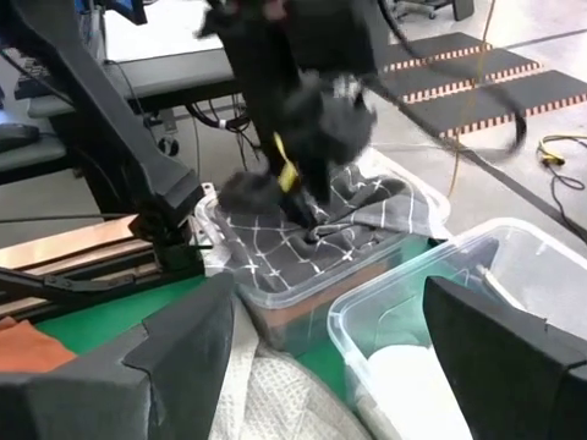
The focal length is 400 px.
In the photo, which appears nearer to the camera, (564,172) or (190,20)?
(190,20)

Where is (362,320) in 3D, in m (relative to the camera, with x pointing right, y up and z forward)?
(0.068, -0.099, 0.387)

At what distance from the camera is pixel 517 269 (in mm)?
449

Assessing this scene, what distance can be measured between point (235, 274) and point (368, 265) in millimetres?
135

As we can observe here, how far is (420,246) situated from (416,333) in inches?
4.36

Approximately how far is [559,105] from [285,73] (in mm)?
3071

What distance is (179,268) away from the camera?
1.853 feet

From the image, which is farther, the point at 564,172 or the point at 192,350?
the point at 564,172

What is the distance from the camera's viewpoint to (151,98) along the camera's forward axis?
2.504ft

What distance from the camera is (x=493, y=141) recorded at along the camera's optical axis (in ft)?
7.932

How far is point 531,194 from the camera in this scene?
6.602ft

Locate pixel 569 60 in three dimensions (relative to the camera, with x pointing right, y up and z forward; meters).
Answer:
(2.291, 1.325, 3.247)

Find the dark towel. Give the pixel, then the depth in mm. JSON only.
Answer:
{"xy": [354, 226], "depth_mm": 427}

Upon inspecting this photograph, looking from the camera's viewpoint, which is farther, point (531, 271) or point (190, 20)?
point (190, 20)

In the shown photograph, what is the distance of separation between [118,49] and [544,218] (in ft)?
6.285

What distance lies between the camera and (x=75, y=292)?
0.519 meters

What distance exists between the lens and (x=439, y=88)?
2.968m

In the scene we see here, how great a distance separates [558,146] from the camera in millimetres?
2335
